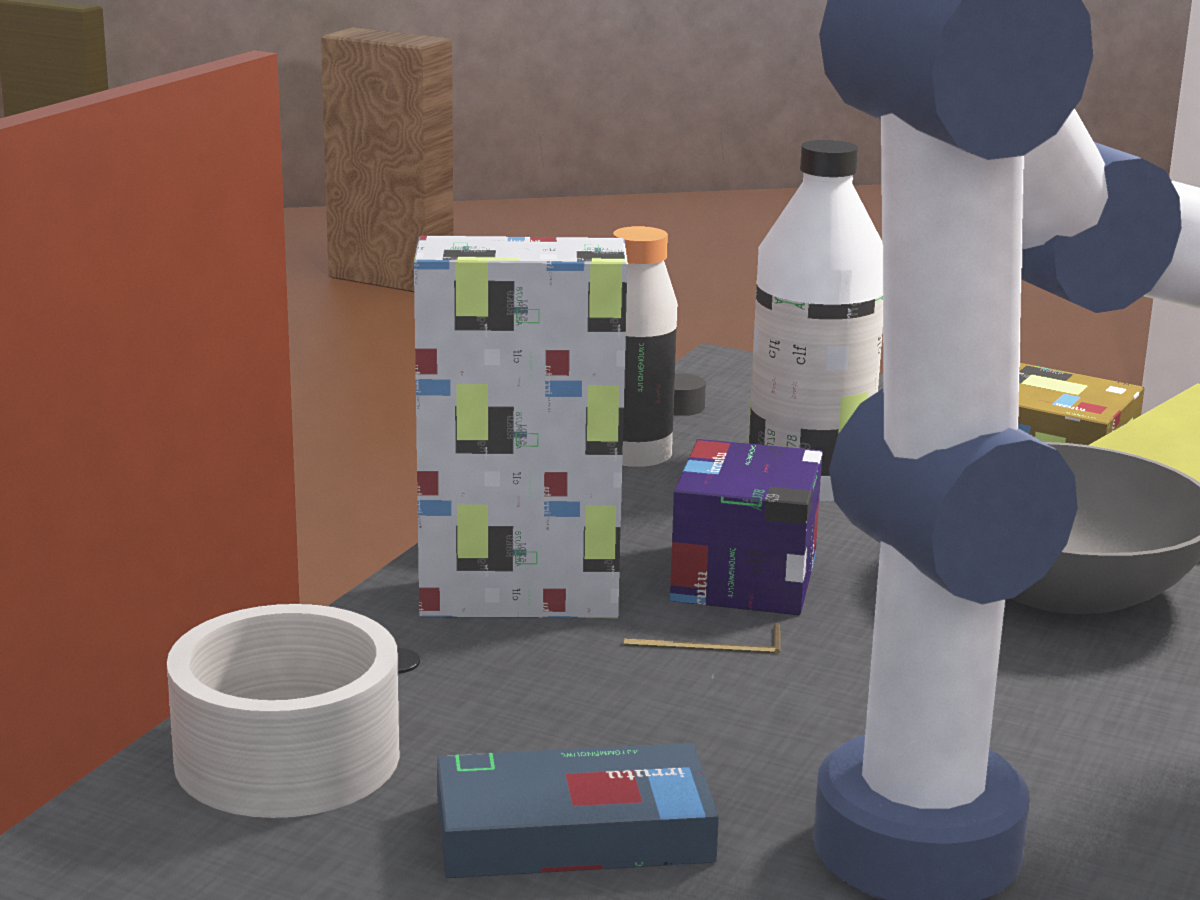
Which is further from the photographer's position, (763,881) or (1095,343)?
(1095,343)

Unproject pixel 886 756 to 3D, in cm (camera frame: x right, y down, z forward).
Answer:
(10.6, 11.4, 73.7)

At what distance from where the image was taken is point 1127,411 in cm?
117.2

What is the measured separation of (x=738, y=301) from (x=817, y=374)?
2.42 meters

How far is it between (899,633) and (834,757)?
0.08 meters

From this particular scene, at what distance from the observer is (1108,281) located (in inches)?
30.16

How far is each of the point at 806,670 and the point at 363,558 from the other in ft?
5.25

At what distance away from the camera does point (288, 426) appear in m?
1.53

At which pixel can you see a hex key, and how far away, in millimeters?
(711, 645), 923 millimeters

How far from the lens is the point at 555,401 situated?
0.91 m

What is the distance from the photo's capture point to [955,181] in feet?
2.11

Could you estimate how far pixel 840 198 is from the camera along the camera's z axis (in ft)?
3.43

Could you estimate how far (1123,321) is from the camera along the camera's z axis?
3405 millimetres

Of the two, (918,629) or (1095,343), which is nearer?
(918,629)

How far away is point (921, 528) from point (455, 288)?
29.1cm

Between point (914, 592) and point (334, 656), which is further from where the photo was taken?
point (334, 656)

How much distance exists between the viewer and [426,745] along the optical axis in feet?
2.75

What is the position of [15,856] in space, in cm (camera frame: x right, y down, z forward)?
(-22.3, 15.5, 75.6)
